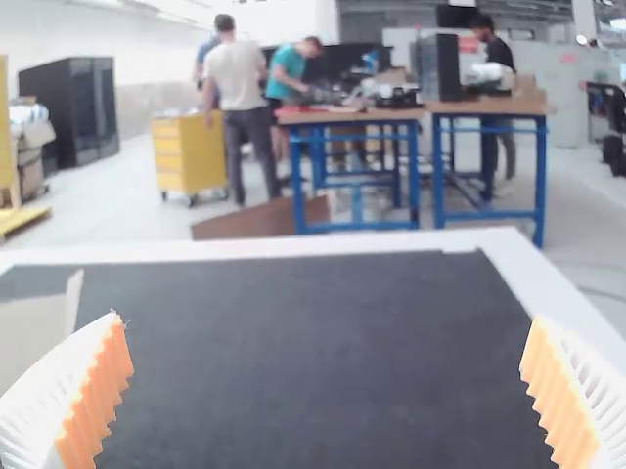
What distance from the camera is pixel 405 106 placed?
3032 millimetres

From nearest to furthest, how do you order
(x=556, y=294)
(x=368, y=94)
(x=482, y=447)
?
(x=482, y=447), (x=556, y=294), (x=368, y=94)

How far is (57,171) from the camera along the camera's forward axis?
724.4cm

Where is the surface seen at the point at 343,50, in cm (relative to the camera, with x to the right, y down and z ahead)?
(18.2, -153.2, 396.7)

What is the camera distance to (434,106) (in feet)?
9.478

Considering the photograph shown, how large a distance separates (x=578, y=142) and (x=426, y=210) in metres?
4.720

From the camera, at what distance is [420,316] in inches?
28.86

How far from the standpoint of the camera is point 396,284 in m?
0.852

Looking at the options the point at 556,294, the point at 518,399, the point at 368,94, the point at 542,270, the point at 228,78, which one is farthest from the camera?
the point at 228,78

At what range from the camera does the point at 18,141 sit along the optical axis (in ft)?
18.564

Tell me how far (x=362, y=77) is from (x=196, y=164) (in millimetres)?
1897

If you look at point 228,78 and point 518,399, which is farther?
point 228,78

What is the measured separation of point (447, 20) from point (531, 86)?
5559mm

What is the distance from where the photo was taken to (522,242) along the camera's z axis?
1025mm

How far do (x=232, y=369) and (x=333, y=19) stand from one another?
8356 mm

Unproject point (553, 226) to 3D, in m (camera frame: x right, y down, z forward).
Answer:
(1.881, -0.163, 3.998)

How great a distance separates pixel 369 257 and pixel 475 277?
0.216m

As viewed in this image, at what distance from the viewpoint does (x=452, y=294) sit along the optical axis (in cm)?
79.5

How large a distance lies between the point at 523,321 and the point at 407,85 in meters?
2.691

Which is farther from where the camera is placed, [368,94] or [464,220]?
[464,220]

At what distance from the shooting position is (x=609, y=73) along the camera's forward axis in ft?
22.360

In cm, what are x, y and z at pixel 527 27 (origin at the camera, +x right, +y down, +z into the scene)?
(366.5, -387.4, 813.0)
